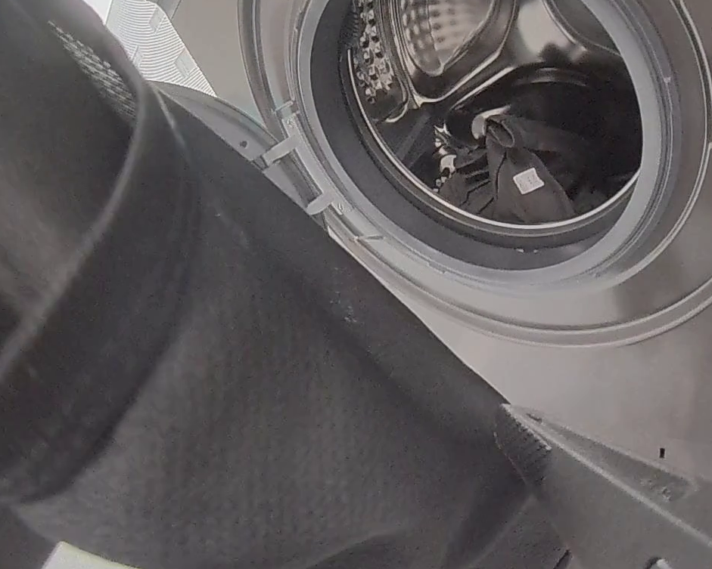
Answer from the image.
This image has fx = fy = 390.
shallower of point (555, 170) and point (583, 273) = point (583, 273)
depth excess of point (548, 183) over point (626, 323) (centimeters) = 8
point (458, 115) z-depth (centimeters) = 58
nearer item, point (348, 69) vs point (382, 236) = point (348, 69)
